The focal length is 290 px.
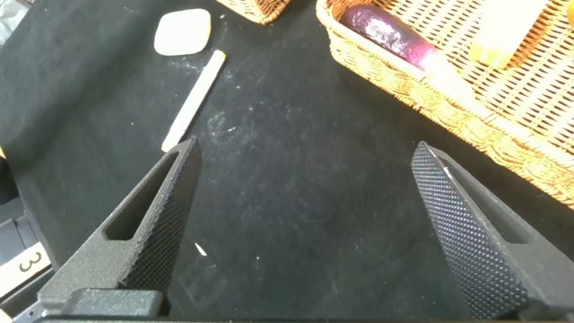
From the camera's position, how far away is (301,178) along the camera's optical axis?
0.320 metres

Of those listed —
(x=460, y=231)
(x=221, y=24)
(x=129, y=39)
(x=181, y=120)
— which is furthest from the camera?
(x=129, y=39)

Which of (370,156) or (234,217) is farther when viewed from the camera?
(234,217)

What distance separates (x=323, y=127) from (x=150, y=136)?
0.251m

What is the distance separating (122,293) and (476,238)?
0.097 meters

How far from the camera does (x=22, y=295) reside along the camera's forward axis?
0.463 metres

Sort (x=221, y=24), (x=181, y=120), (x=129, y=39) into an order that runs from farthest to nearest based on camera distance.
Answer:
(x=129, y=39), (x=221, y=24), (x=181, y=120)

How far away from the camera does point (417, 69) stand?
23.1 centimetres

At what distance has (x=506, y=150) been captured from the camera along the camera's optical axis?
0.754 ft

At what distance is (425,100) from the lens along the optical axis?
0.263 metres

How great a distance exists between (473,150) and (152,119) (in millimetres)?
401

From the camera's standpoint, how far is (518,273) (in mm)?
71

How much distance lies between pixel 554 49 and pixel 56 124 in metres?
0.680

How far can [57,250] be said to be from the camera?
427 mm

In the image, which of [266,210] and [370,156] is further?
[266,210]

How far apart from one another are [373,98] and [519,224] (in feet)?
0.808

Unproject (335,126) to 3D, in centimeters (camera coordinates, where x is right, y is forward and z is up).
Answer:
(5.6, 32.0, 4.1)

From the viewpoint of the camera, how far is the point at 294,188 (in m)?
0.320

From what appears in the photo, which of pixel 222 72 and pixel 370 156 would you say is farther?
pixel 222 72

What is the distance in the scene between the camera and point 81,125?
475 millimetres

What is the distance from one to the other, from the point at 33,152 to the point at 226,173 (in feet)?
1.303

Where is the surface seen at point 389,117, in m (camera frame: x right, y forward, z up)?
(0.108, 0.301, 0.049)

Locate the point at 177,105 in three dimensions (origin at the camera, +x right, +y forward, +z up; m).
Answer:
(-0.153, 0.411, 0.083)
